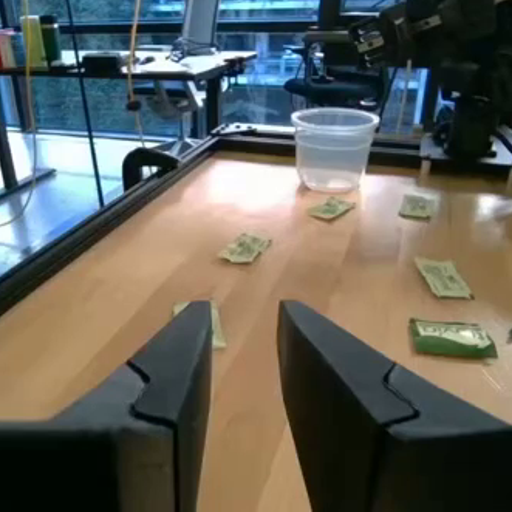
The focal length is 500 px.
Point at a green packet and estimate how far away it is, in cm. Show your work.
Position in the image: (441, 339)
Edges: (412, 336), (492, 342)
Size in pixels = sqrt((492 - 412)^2 + (342 - 336)^2) = 80 px
True size ≈ 5.4 cm
Distance = focal length * true size / size in pixels = 500 * 5.4 / 80 = 33.8 cm
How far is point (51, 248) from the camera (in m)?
0.477
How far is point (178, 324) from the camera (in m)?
0.092
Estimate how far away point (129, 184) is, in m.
0.735
